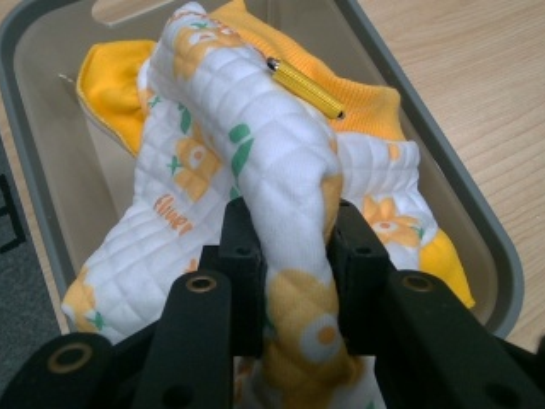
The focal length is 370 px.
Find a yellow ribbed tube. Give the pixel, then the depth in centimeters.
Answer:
(305, 87), 15.3 centimeters

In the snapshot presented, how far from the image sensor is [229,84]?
4.06 inches

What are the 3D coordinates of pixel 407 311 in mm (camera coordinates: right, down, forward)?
(24, 19, 66)

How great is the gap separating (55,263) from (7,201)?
91.5 centimetres

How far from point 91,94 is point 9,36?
7.9 cm

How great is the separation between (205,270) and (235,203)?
32 millimetres

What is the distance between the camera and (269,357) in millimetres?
83

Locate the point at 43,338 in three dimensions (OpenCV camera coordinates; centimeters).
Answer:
(-52.3, 30.5, 80.6)

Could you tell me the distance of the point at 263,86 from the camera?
99 millimetres

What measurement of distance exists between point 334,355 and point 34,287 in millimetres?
960

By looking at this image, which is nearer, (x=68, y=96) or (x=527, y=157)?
(x=68, y=96)

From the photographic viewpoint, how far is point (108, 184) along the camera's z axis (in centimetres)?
26.5

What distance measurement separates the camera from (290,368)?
0.268 feet

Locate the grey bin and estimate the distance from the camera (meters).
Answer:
[474, 212], 0.177 meters

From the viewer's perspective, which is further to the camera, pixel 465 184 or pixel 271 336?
pixel 465 184

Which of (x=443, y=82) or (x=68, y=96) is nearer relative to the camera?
(x=68, y=96)

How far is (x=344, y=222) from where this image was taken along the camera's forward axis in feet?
0.31

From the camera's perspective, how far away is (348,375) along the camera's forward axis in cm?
8.5

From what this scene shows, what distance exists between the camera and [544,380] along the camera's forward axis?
2.47 inches
